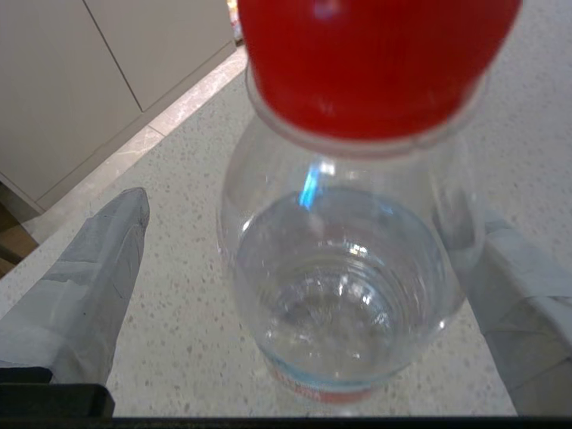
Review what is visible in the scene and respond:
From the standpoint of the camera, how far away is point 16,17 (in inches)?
38.54

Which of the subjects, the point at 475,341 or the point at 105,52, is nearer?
the point at 475,341

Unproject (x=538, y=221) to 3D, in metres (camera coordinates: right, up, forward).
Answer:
(0.156, -0.004, 0.248)

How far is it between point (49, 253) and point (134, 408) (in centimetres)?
13.4

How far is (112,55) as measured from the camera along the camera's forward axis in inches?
47.42

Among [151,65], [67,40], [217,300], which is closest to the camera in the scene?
[217,300]

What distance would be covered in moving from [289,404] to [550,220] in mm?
193

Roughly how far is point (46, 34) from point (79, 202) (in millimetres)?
563

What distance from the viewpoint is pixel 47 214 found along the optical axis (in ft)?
4.470

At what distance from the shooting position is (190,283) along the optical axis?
250 millimetres

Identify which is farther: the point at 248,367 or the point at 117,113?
the point at 117,113

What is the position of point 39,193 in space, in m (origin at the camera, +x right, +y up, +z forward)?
(-0.890, 0.075, 1.332)

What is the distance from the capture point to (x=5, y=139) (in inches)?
45.08

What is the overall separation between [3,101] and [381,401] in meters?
1.311

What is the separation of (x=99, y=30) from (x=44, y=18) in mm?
154

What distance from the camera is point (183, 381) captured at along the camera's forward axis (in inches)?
8.60

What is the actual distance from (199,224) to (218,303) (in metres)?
0.061

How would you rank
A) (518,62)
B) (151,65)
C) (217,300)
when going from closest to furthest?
(217,300) → (518,62) → (151,65)

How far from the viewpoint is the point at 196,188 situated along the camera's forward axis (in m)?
0.290

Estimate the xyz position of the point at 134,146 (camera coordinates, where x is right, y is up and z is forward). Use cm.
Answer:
(-56.8, 25.6, 142.1)

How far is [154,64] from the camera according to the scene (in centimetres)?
131.0

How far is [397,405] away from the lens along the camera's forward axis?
202mm

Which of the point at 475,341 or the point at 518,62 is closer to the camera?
the point at 475,341
